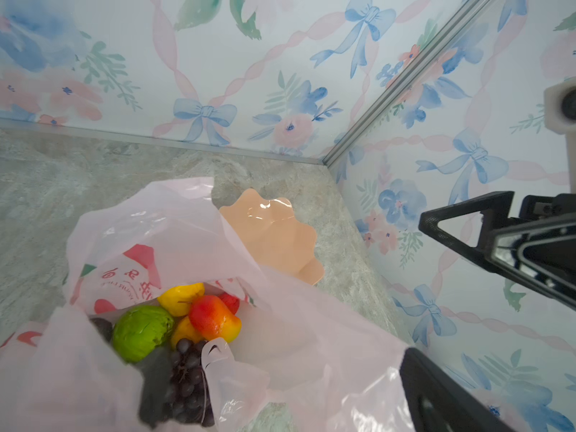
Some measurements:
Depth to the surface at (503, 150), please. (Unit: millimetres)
around 573 millimetres
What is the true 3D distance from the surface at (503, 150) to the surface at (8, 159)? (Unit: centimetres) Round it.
around 96 centimetres
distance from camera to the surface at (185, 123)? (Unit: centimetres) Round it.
around 56 centimetres
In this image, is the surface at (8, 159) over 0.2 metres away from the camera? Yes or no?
yes
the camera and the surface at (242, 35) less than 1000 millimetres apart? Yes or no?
yes
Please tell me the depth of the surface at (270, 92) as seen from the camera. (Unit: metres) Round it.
around 0.59 metres
